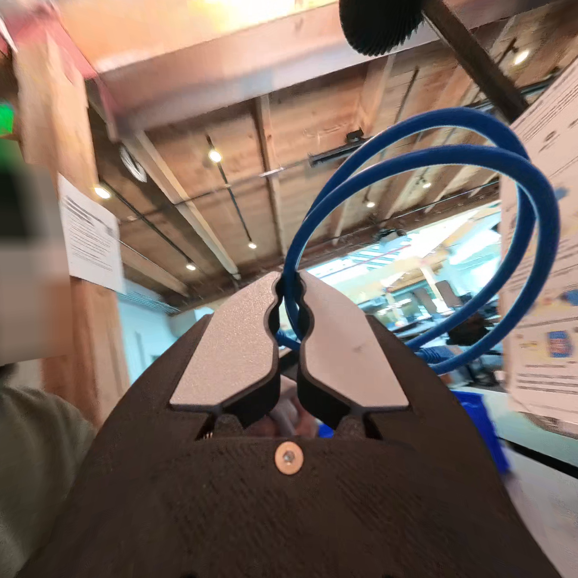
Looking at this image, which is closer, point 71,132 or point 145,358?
point 71,132

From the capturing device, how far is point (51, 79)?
1.147 meters

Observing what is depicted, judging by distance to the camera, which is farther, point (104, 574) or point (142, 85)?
point (142, 85)

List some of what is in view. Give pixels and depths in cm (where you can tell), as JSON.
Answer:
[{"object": "coiled blue cable", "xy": [430, 156]}, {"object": "wooden post", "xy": [55, 129], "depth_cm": 105.6}]

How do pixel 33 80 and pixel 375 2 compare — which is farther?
pixel 33 80

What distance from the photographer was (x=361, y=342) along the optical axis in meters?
0.083

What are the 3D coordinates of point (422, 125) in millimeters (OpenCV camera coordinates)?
(52, -63, 94)

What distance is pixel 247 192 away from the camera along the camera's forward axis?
143.77 inches

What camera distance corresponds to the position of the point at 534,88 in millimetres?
3089

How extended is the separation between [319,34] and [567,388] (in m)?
2.212

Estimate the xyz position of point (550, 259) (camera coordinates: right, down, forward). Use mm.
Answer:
(107, -12, 99)

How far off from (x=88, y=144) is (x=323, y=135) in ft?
8.948

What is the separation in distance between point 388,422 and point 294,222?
197.46 inches

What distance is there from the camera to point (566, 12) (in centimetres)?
277.4

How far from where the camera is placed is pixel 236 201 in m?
3.737

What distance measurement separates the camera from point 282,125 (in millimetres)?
2822

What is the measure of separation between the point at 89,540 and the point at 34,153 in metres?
1.570

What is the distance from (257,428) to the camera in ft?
0.698
